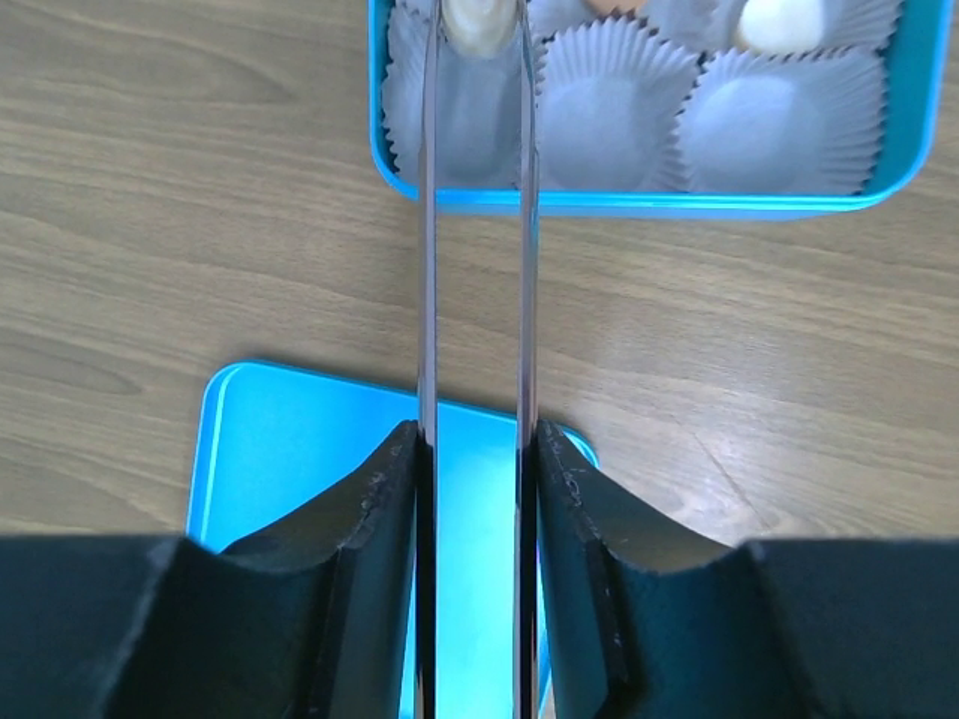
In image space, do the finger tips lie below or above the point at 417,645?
above

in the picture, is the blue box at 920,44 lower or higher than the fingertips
higher

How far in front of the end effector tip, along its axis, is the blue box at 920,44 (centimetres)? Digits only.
12.2

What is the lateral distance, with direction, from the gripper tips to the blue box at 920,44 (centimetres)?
14.7 right

